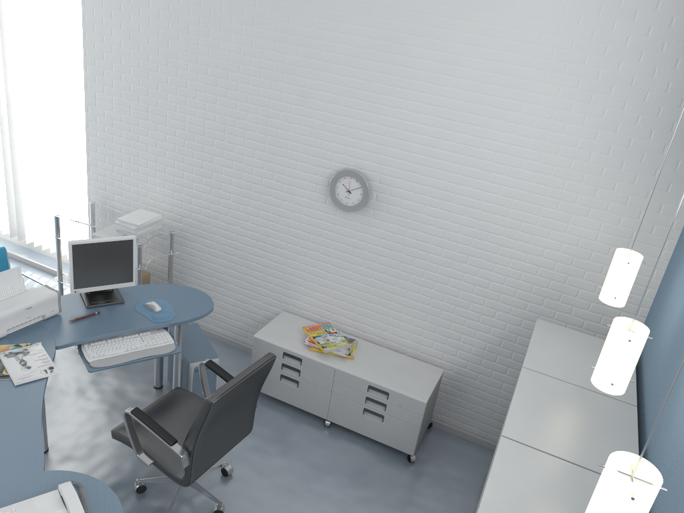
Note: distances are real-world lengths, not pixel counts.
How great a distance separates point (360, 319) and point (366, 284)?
0.28 m

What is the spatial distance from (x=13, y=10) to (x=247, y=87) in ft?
7.31

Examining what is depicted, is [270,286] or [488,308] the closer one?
[488,308]

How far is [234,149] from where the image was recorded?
413cm

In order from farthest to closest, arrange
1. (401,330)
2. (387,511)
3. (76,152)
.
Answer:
(76,152)
(401,330)
(387,511)

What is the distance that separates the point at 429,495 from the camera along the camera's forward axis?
3554 mm

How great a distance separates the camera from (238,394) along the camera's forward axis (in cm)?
282

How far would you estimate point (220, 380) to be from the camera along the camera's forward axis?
4.27 metres

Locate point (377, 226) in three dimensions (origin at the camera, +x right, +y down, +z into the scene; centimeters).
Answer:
(23, -20, 386)

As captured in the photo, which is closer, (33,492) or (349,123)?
(33,492)

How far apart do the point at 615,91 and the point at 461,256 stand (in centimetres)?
125

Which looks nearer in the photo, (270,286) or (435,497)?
(435,497)

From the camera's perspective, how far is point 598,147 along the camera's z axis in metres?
3.18

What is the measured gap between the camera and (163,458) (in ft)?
9.74

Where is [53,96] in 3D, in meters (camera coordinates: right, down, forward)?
(-2.31, -1.28, 4.73)

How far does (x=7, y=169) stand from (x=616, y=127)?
489 cm

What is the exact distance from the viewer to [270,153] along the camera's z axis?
4.02m

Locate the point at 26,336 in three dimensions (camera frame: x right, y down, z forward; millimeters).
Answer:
(-1681, 425, 3155)

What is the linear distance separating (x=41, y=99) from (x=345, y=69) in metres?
2.70

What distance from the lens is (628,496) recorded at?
134cm

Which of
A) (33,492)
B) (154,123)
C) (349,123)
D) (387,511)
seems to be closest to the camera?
(33,492)

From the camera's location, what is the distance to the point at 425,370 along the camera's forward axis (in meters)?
3.90

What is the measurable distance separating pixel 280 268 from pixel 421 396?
1.38 m
